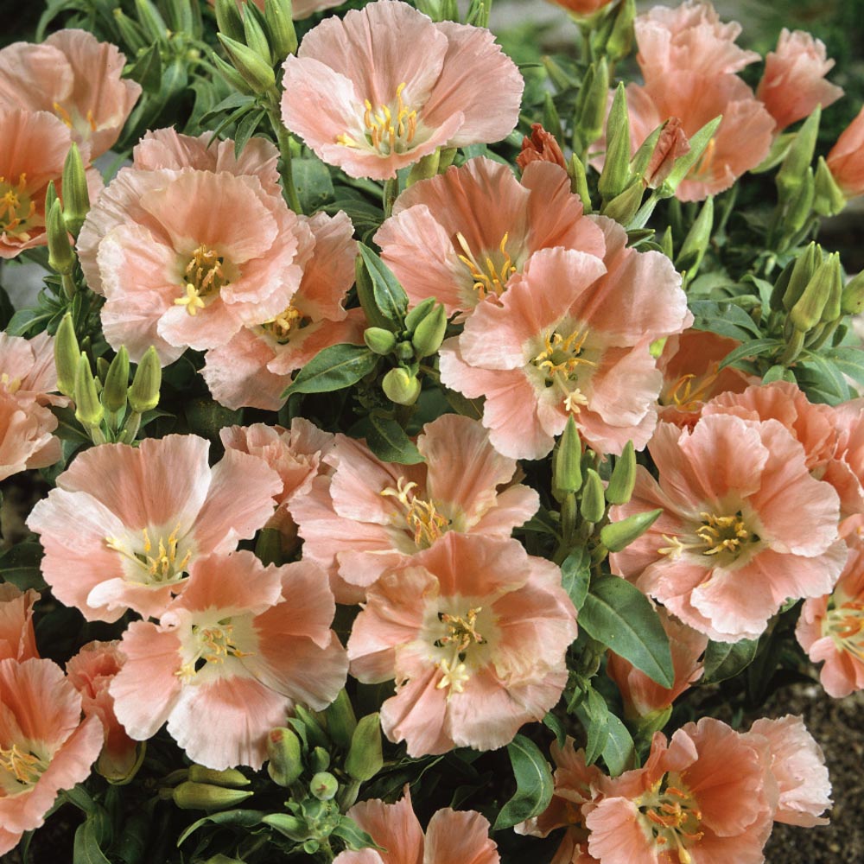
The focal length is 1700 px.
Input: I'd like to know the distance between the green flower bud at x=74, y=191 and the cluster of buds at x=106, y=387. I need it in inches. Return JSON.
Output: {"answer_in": 2.4}
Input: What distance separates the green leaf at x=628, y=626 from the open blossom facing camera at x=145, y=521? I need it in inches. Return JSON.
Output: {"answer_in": 5.0}
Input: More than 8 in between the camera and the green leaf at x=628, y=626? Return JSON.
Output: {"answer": true}
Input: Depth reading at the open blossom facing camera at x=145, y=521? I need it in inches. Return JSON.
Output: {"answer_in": 17.2}
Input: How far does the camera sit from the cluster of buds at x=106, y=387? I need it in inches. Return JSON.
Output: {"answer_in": 17.0}
